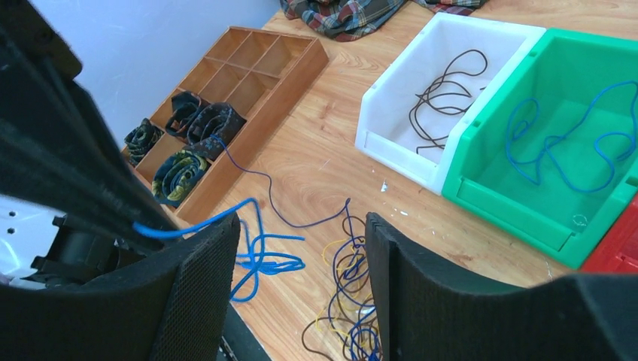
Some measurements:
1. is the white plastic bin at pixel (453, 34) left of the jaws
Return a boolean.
False
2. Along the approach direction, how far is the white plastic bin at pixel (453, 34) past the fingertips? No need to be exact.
286 millimeters
